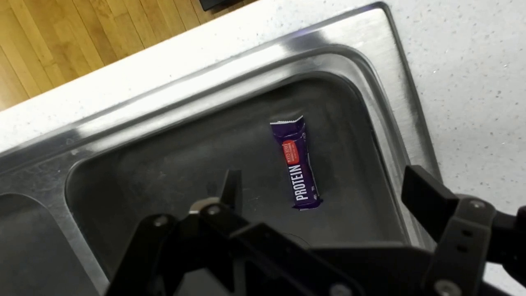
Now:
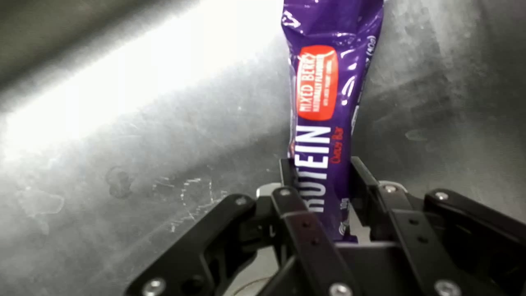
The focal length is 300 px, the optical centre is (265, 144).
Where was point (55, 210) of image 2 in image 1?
[179, 200]
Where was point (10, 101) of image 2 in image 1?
[168, 152]
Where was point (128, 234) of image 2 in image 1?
hidden
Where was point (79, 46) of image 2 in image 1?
[204, 132]
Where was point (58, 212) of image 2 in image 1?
[180, 200]
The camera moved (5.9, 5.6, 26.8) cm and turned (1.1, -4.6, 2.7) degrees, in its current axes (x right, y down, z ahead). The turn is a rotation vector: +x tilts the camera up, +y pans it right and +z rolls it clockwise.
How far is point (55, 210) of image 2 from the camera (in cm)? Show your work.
In image 1: (179, 200)
Lens distortion: small
Without the rotation = (179, 200) rotated by (-1.1, 4.6, -2.7) degrees = (207, 208)
Parallax in x = 207 - 55 = 152 px
Pixels from centre = 207 - 265 = -58 px
Depth = (focal length * move right - pixels from centre * move ahead) / parallax = (300 * 5.9 - (-58) * 26.8) / 152 = (1770 - (-1554.4)) / 152 = 3324.4 / 152 = 21.9 cm
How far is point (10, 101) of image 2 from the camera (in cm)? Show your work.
In image 1: (168, 152)
Lens distortion: small
Without the rotation = (168, 152) rotated by (-1.1, 4.6, -2.7) degrees = (195, 161)
Parallax in x = 195 - 10 = 185 px
Pixels from centre = 195 - 265 = -70 px
Depth = (focal length * move right - pixels from centre * move ahead) / parallax = (300 * 5.9 - (-70) * 26.8) / 185 = (1770 - (-1876)) / 185 = 3646 / 185 = 19.7 cm
